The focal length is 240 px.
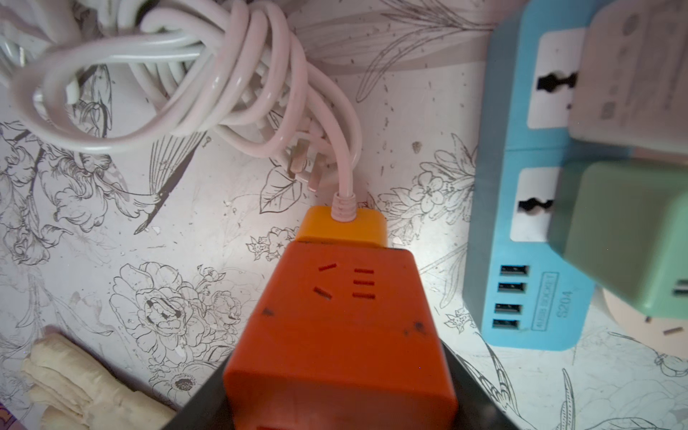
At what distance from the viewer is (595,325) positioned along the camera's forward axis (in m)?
0.155

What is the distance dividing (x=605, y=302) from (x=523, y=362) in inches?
2.99

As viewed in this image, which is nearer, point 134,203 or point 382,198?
point 382,198

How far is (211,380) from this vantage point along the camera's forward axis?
0.234 ft

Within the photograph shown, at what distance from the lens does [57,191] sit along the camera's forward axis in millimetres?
205

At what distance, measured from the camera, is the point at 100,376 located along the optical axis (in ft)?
0.827

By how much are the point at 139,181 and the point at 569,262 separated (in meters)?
0.268

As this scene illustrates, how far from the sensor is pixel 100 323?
247 millimetres

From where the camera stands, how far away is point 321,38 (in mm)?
136

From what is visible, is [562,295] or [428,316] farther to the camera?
[562,295]

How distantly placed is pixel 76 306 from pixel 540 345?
0.395 metres

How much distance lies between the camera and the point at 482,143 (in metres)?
0.131

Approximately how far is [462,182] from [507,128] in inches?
1.66

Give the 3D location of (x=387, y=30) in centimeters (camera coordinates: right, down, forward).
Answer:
(2.7, -9.0, 12.9)

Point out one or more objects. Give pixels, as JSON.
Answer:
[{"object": "orange cube plug", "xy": [342, 316]}]

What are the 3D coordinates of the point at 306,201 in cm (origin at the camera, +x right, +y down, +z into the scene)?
(-2.1, -0.6, 16.6)

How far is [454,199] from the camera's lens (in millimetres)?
148

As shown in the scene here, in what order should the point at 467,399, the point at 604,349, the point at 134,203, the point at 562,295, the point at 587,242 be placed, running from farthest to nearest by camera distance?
the point at 134,203
the point at 604,349
the point at 562,295
the point at 587,242
the point at 467,399
